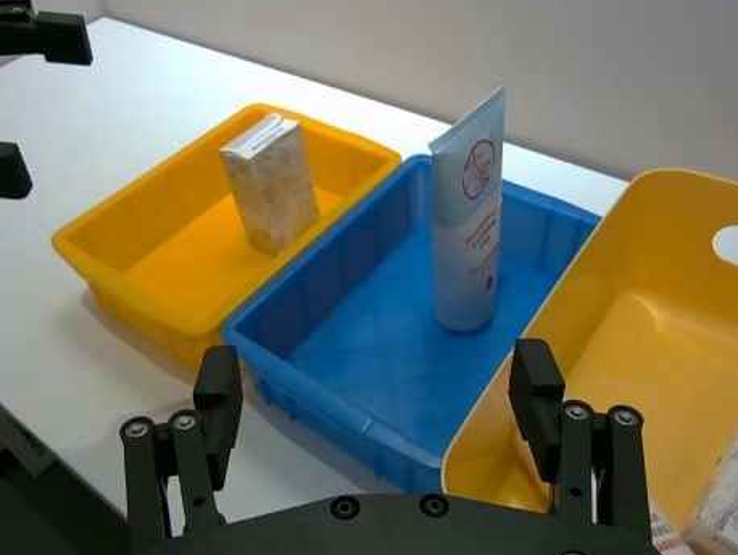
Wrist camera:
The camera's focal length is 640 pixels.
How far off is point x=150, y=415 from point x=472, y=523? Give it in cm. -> Close to 39.7cm.
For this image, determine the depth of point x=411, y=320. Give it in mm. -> It's roughly 507mm from the lens.
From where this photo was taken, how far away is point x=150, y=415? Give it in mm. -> It's about 464mm away.
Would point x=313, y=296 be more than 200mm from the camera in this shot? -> Yes.
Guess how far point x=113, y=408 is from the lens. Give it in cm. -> The camera is 47.1cm from point x=113, y=408.
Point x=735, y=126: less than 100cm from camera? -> Yes.
